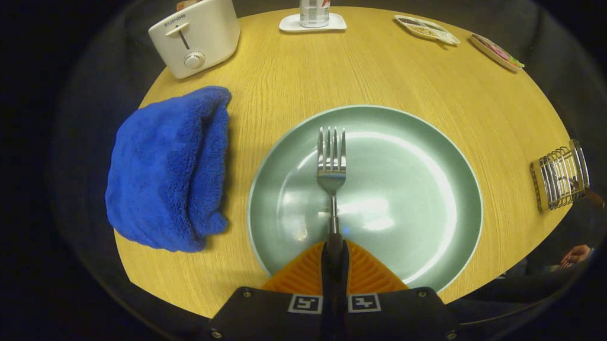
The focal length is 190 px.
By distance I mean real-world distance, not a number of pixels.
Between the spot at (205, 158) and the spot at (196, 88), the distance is 202 millimeters.
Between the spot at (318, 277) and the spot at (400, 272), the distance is 91 millimeters.
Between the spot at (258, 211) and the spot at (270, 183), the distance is 29 millimeters.
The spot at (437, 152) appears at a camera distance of 159 millimeters.
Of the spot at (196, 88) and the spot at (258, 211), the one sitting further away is the spot at (196, 88).
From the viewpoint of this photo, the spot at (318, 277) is 91 millimeters away.
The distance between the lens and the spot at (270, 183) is 162 millimeters.
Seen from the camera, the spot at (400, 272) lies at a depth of 131 millimeters.
